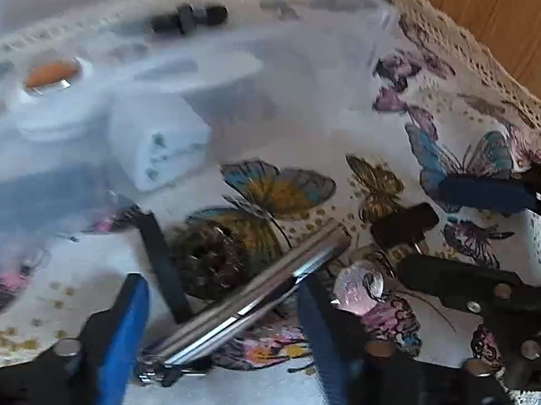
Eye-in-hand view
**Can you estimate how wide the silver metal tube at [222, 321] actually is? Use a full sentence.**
A grasp on the silver metal tube at [222, 321] requires a jaw opening of about 1.3 centimetres.

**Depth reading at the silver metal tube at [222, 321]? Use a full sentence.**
The range from the camera to the silver metal tube at [222, 321] is 11.5 centimetres.

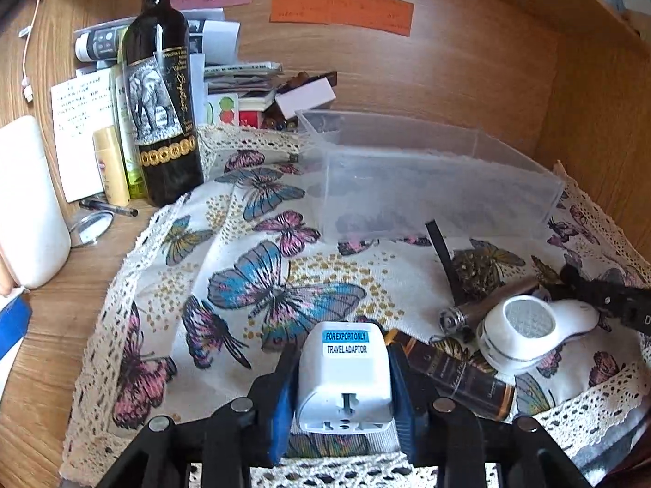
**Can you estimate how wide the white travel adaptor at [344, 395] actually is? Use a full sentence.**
A grasp on the white travel adaptor at [344, 395] requires a jaw opening of about 3.1 centimetres.

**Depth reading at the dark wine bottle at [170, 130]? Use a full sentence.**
The range from the camera to the dark wine bottle at [170, 130] is 20.3 centimetres.

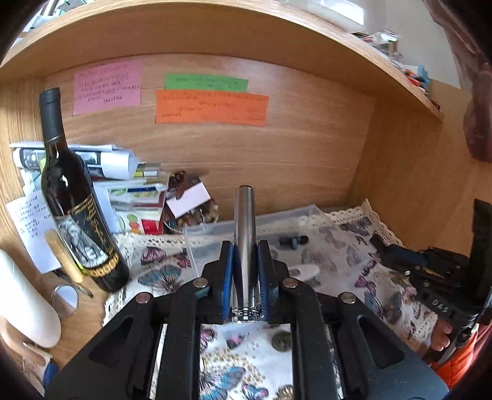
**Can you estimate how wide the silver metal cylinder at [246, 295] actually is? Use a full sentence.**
A grasp on the silver metal cylinder at [246, 295] requires a jaw opening of about 1.3 centimetres.

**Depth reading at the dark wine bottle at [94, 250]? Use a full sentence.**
The range from the camera to the dark wine bottle at [94, 250] is 17.4 centimetres.

